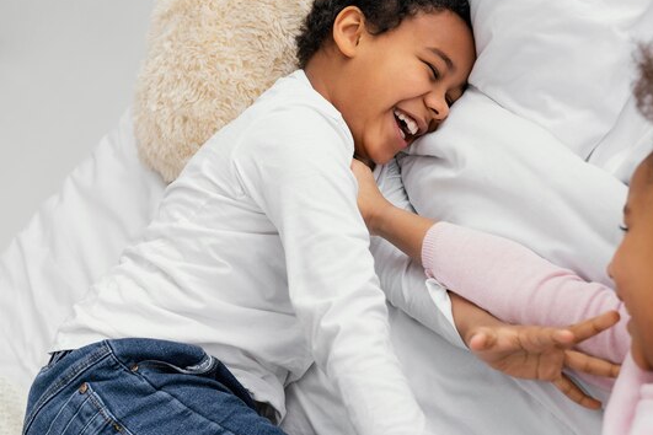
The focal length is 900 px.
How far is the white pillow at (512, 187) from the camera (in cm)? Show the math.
Endpoints: (402, 158), (619, 241)
Physical size ~ 27.9 cm
Apparent size = sqrt((619 - 402)**2 + (241 - 158)**2) = 232 px
Depth = focal length * physical size / apparent size = 900 * 27.9 / 232 = 108.2 cm
